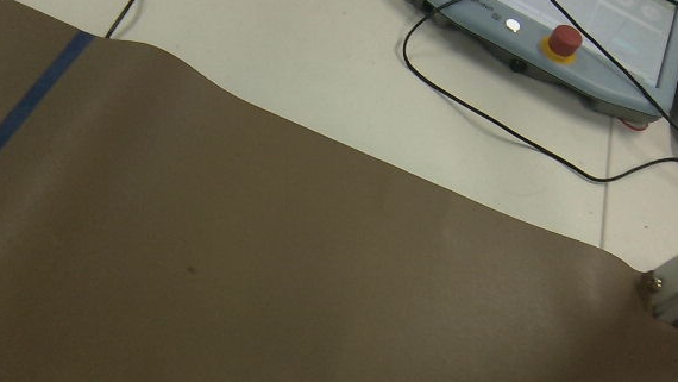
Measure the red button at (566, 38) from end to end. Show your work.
Actual size ≈ 3.0 cm
Edge pixels: (554, 52), (575, 28)
Apparent size = sqrt((575 - 554)^2 + (52 - 28)^2) = 32 px
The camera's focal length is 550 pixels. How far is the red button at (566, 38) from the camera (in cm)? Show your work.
Distance from the camera = focal length * actual size / apparent size = 550 * 3.0 / 32 = 51.6 cm
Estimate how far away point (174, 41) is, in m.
0.491
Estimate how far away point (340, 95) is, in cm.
50.2
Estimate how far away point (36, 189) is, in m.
0.281
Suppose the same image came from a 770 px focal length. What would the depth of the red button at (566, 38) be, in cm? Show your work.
Distance from the camera = focal length * actual size / apparent size = 770 * 3.0 / 32 = 72.2 cm
